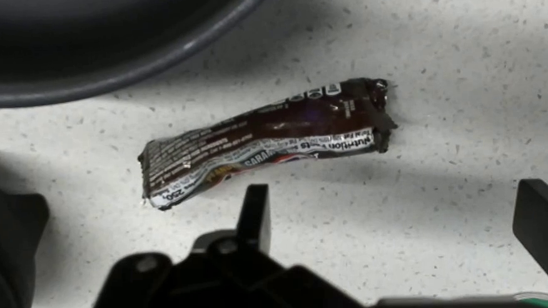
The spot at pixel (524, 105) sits 21.4 centimetres from the camera.
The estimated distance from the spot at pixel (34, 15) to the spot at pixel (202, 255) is 13.4 centimetres.
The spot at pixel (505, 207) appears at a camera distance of 24.8 centimetres.
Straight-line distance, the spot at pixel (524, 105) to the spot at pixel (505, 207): 6.4 centimetres.
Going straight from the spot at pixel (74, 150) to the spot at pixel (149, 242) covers 7.0 centimetres.
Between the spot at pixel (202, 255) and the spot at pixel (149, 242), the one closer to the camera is the spot at pixel (202, 255).
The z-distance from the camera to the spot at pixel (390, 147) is 23.2 centimetres.
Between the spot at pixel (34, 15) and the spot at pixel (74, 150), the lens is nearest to the spot at pixel (34, 15).
